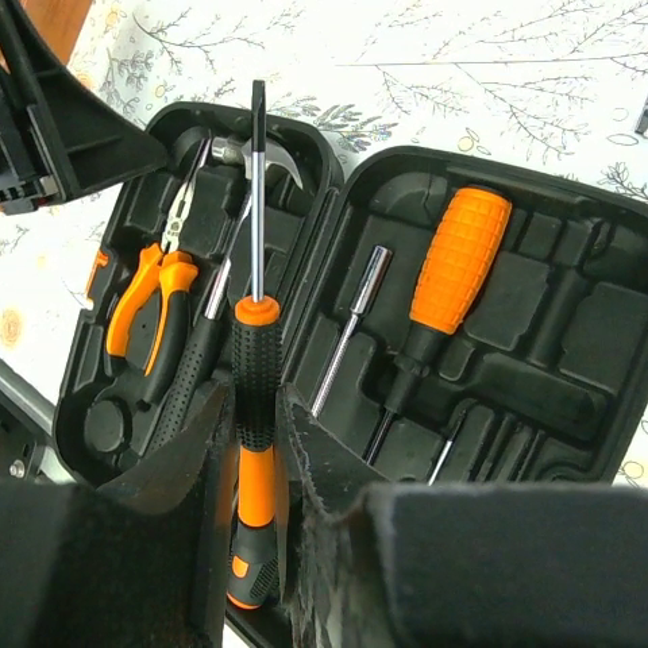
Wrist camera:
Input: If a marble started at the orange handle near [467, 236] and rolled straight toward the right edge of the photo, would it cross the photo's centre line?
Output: No.
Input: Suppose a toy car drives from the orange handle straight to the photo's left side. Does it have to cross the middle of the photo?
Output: Yes.
